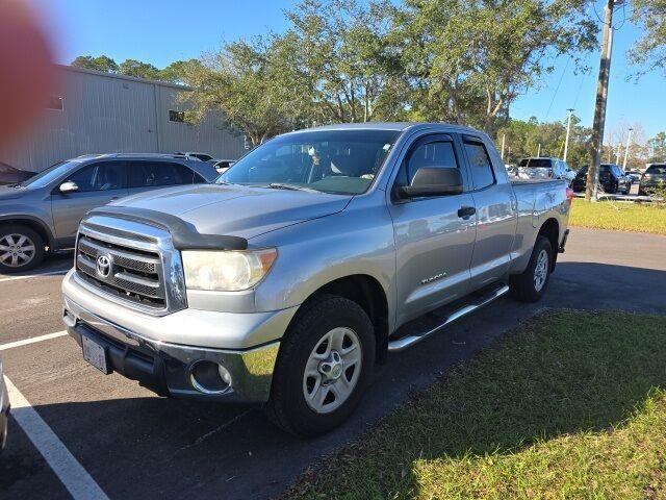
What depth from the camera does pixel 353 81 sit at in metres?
23.7

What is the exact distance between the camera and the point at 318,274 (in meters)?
2.77

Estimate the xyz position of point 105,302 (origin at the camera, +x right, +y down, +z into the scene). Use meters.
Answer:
(-1.33, 0.31, 2.92)

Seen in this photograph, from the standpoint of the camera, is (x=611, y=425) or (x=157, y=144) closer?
(x=611, y=425)

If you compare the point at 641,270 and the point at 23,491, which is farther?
the point at 641,270

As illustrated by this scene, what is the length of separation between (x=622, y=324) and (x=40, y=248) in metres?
7.69

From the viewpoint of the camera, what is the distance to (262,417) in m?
3.33

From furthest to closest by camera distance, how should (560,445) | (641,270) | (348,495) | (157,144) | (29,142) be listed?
(157,144) > (29,142) > (641,270) > (560,445) > (348,495)

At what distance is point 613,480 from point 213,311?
2.26 metres

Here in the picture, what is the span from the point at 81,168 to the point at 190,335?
634cm

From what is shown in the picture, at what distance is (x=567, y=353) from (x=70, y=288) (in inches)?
153

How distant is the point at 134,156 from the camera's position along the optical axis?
8195 mm

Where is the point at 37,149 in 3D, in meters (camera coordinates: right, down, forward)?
(-15.20, -5.17, 25.77)

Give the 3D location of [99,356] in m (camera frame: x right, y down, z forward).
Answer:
(-1.32, 0.60, 2.84)

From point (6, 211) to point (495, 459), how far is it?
719 centimetres

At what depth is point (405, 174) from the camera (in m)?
3.69

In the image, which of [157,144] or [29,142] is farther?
[157,144]

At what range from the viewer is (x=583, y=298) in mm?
6227

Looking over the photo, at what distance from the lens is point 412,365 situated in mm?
4148

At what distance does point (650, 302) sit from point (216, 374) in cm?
574

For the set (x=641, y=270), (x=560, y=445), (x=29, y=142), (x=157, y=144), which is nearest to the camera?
(x=560, y=445)

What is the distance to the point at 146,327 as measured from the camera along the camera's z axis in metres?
2.61

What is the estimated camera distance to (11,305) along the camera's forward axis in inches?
222
